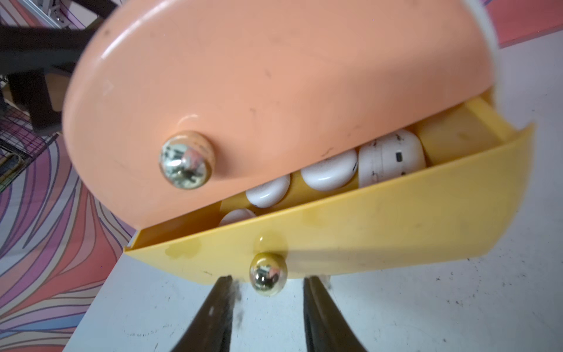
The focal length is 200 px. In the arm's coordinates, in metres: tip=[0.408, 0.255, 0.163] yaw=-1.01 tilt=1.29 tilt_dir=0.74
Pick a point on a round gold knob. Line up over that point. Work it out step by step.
Round gold knob: at (268, 268)
Going straight down, the gripper lands at: (354, 335)
Gap right in the picture ≈ -0.016 m
Gap up in the picture ≈ 0.018 m
Picture right, in the arm's axes = (cos(yaw), sin(yaw)) = (cos(-1.01), sin(-1.01)) = (0.532, -0.847)
Picture up, in the arm's axes = (-sin(yaw), cos(yaw)) = (0.847, 0.532)
Move = gap right × picture right + gap up × picture up = -0.016 × (0.532, -0.847) + 0.018 × (0.847, 0.532) = (0.007, 0.023) m
New position = tip + move = (0.408, 0.255) + (0.007, 0.023) = (0.415, 0.278) m
Length of the move = √(0.007² + 0.023²) = 0.024 m
Lined up before moving (within 0.02 m)? 0.024 ≥ 0.02, so no
